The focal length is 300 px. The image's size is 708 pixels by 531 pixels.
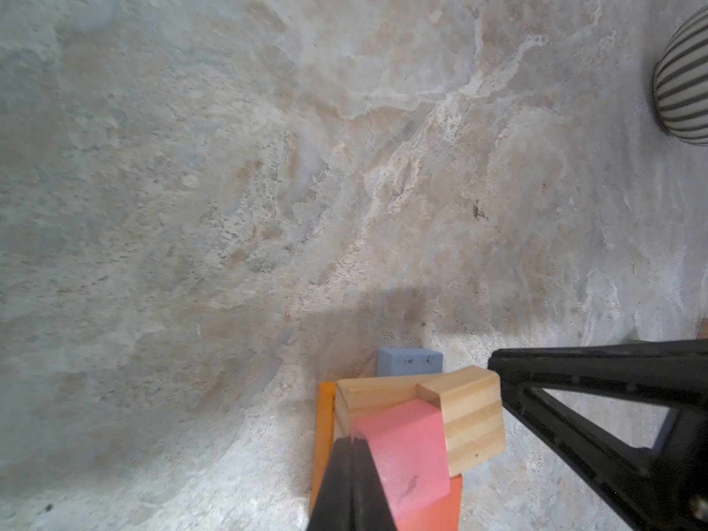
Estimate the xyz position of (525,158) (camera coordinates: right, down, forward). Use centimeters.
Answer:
(11.1, -6.4, 20.0)

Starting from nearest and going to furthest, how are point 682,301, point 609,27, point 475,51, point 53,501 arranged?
point 53,501
point 475,51
point 609,27
point 682,301

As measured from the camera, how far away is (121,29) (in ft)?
0.356

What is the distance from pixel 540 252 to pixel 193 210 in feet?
0.678

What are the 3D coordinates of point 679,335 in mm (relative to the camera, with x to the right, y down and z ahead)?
(303, 61, 282)

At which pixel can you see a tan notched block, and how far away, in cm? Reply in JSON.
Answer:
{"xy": [465, 404], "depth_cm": 11.0}

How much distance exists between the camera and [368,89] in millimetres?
152

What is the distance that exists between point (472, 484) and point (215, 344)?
0.161m

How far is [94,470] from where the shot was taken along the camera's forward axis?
3.76 inches

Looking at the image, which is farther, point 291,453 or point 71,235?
point 291,453

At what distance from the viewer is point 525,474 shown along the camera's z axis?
18.6cm

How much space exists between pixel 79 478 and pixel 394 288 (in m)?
0.138

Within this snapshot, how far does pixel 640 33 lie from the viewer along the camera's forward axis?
0.269 m

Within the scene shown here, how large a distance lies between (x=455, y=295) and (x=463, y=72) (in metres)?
0.121

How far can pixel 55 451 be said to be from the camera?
9.2cm

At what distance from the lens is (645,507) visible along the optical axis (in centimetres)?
9.9

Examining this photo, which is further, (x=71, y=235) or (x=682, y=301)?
(x=682, y=301)

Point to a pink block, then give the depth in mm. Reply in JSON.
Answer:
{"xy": [405, 446], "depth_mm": 97}

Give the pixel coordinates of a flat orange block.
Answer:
(325,437)

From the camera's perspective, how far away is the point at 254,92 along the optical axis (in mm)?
127
